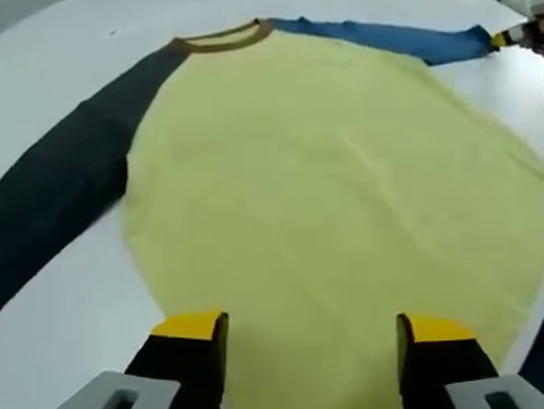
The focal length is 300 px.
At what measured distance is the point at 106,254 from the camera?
6.47 inches

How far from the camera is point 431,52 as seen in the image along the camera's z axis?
0.346 meters

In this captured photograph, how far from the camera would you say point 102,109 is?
0.783 feet

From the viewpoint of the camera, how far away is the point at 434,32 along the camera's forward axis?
40.8 cm

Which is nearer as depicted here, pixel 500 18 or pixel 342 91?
pixel 342 91

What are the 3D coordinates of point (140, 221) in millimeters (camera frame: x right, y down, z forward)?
(-85, 12, 177)

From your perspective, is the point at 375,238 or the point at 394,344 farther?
the point at 375,238

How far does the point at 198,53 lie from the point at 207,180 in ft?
0.609

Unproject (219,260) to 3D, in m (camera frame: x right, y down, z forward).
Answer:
(-0.030, 0.032, 0.167)

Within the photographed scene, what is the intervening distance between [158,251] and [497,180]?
274 mm

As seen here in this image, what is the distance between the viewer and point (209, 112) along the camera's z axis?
0.774 feet

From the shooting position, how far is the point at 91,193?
185 millimetres

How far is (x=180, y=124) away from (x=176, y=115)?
0.047 feet

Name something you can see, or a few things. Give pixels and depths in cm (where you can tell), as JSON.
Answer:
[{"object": "brown-edged collar", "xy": [222, 36], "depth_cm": 32.3}, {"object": "dark grey sleeve", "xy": [29, 219]}, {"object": "long-sleeved garment", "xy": [331, 198], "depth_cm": 19.3}, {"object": "large white table", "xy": [66, 59]}, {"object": "blue sleeve", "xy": [394, 38], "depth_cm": 36.1}]

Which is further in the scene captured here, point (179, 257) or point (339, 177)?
point (339, 177)

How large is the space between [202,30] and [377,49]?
0.770 ft

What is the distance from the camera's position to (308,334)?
0.144m

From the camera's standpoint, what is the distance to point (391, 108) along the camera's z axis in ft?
0.832
